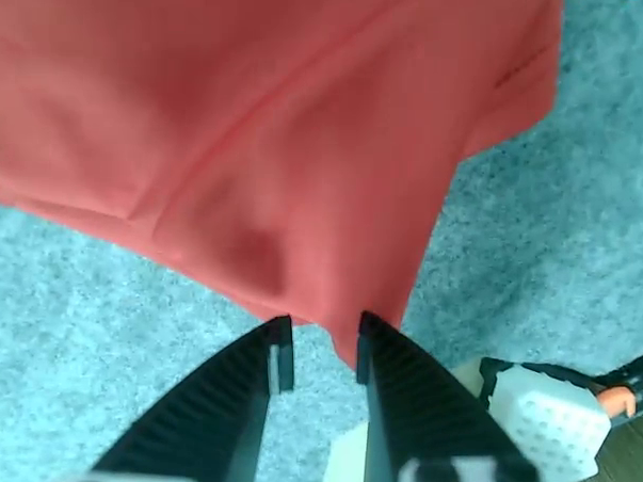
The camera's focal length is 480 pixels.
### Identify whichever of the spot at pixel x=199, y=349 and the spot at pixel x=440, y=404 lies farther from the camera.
the spot at pixel x=199, y=349

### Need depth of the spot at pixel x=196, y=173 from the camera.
0.131 m

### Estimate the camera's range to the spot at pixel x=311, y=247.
0.142 m

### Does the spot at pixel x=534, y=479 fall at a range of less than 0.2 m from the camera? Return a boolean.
true

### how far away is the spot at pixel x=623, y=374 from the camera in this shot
0.223 m

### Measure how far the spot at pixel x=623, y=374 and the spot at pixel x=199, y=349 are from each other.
0.192 m

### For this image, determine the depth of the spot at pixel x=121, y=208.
0.135 m

